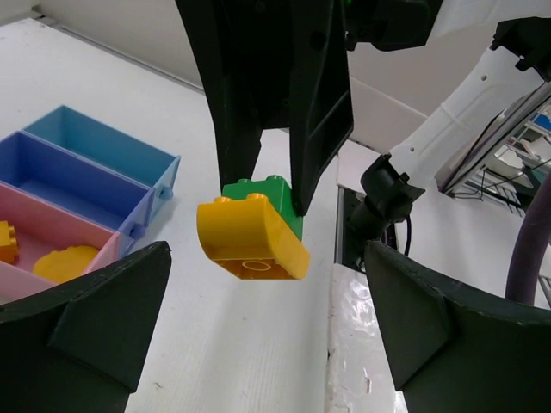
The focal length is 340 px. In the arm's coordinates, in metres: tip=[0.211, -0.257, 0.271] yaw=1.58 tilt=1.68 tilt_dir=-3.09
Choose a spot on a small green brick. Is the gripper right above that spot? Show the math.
Small green brick: pixel (274, 187)
Going straight down, the gripper lands at: (264, 247)
Offset right in the image ≈ -0.002 m
Offset up in the image ≈ 0.021 m
Image right, in the arm's axes = (cos(yaw), sin(yaw)) = (cos(1.58), sin(1.58)) = (-0.009, 1.000)
Image up, in the arm's axes = (-sin(yaw), cos(yaw)) = (-1.000, -0.009)
Move = offset right × image right + offset up × image up = -0.002 × (-0.009, 1.000) + 0.021 × (-1.000, -0.009) = (-0.021, -0.002) m
Goal = tip + move = (0.211, -0.257) + (-0.021, -0.002) = (0.190, -0.259) m
Length of the move = √((-0.021)² + (-0.002)²) = 0.021 m
Lined up (within 0.02 m)? 0.021 ≥ 0.02, so no
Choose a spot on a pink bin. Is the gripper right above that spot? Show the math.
Pink bin: pixel (46, 228)
Going straight down, the gripper lands at: (264, 247)
Offset right in the image ≈ -0.178 m
Offset up in the image ≈ 0.149 m
Image right, in the arm's axes = (cos(yaw), sin(yaw)) = (cos(1.58), sin(1.58)) = (-0.009, 1.000)
Image up, in the arm's axes = (-sin(yaw), cos(yaw)) = (-1.000, -0.009)
Move = offset right × image right + offset up × image up = -0.178 × (-0.009, 1.000) + 0.149 × (-1.000, -0.009) = (-0.147, -0.179) m
Goal = tip + move = (0.211, -0.257) + (-0.147, -0.179) = (0.064, -0.436) m
Length of the move = √((-0.147)² + (-0.179)²) = 0.232 m
Lined up (within 0.02 m)? 0.232 ≥ 0.02, so no
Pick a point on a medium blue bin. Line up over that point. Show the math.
Medium blue bin: pixel (65, 128)
Going straight down, the gripper lands at: (264, 247)
Offset right in the image ≈ -0.224 m
Offset up in the image ≈ 0.308 m
Image right, in the arm's axes = (cos(yaw), sin(yaw)) = (cos(1.58), sin(1.58)) = (-0.009, 1.000)
Image up, in the arm's axes = (-sin(yaw), cos(yaw)) = (-1.000, -0.009)
Move = offset right × image right + offset up × image up = -0.224 × (-0.009, 1.000) + 0.308 × (-1.000, -0.009) = (-0.306, -0.227) m
Goal = tip + move = (0.211, -0.257) + (-0.306, -0.227) = (-0.095, -0.484) m
Length of the move = √((-0.306)² + (-0.227)²) = 0.381 m
Already lined up (within 0.02 m)? 0.381 ≥ 0.02, so no
